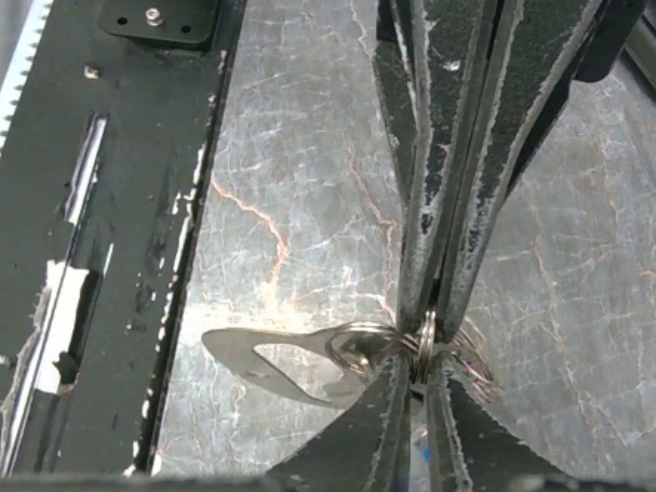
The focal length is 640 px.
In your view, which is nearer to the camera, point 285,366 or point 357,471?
point 357,471

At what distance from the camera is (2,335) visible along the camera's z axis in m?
0.364

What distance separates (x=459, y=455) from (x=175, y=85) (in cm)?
38.5

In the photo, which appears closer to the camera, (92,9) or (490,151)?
(490,151)

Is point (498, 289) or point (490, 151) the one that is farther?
point (498, 289)

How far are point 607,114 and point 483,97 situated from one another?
344 mm

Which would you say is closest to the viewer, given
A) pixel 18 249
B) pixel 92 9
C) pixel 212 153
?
pixel 18 249

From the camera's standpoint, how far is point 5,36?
0.446 metres

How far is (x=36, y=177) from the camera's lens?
0.402m

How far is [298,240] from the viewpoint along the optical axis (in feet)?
1.259

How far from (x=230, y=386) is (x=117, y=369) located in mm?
60

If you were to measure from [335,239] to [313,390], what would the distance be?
9.0 cm

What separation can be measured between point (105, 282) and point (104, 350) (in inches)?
1.54

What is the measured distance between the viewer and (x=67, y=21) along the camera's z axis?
44.6 centimetres

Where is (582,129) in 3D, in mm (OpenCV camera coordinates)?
(168, -77, 409)

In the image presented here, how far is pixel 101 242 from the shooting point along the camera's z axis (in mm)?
386

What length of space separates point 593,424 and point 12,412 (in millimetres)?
306

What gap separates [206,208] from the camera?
1.294 feet

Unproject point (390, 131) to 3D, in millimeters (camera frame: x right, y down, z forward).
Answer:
(16, -28, 158)

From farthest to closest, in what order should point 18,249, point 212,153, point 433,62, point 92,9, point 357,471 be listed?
1. point 92,9
2. point 212,153
3. point 18,249
4. point 433,62
5. point 357,471

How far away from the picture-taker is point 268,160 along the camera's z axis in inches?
15.99

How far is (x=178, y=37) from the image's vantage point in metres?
0.432

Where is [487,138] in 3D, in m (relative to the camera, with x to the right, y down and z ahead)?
(0.029, -0.019, 0.114)
